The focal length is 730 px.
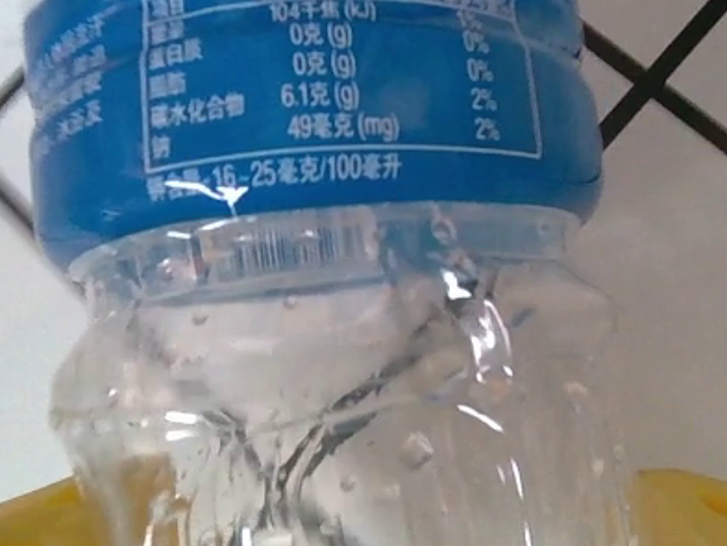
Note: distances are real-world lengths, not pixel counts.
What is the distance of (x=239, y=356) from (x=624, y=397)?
8.5 cm

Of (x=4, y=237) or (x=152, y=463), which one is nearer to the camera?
(x=152, y=463)

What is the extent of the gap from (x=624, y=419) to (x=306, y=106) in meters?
0.093

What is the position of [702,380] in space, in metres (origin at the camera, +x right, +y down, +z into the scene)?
(0.059, 0.019, 0.125)

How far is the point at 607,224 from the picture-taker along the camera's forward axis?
0.130 metres

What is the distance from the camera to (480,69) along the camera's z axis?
0.062m

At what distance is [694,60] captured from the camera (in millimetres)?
130

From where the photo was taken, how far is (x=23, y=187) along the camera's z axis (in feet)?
0.504

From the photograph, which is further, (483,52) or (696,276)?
(696,276)

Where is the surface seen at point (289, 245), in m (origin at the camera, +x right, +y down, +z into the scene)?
(-0.006, -0.002, 0.061)

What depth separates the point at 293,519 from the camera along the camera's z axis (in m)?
0.069

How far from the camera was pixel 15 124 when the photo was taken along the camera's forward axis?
15.6 centimetres

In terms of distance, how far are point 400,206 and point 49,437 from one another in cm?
11.3

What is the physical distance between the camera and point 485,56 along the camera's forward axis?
6.3 centimetres

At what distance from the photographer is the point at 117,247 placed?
6.5 centimetres

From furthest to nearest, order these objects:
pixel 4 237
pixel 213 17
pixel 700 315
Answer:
1. pixel 4 237
2. pixel 700 315
3. pixel 213 17

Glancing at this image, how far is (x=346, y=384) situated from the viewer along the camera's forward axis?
6.5cm

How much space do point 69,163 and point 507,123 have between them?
0.039 m

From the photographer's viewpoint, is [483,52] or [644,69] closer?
[483,52]

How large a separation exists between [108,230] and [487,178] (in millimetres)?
33

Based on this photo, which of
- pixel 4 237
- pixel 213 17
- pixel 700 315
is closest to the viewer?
pixel 213 17

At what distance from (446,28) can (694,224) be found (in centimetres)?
8.5

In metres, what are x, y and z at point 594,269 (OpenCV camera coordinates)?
(0.042, -0.001, 0.130)
